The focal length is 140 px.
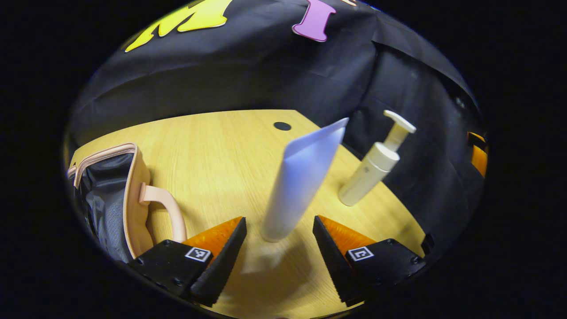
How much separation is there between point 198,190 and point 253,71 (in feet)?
1.335

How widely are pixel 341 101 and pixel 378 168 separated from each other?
0.488m

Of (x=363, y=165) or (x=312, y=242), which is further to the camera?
(x=363, y=165)

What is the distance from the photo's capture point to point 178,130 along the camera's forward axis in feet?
0.912

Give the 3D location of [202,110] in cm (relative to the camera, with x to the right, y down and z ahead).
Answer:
(-25.4, -18.4, 37.1)

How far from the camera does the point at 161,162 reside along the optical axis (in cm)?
19.6

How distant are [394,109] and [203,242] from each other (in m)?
0.903

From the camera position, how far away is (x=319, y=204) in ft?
0.741

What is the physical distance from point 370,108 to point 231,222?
2.410 feet

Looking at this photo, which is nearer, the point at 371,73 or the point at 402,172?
the point at 371,73

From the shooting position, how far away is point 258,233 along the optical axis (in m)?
0.160

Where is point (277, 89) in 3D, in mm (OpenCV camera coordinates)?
(-19, -295, 444)

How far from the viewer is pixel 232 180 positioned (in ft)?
0.702

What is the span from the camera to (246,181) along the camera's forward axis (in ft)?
0.723

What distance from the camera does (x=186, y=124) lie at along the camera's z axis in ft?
0.994

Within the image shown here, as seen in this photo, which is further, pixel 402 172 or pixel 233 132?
pixel 402 172

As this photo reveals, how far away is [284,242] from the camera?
6.28 inches
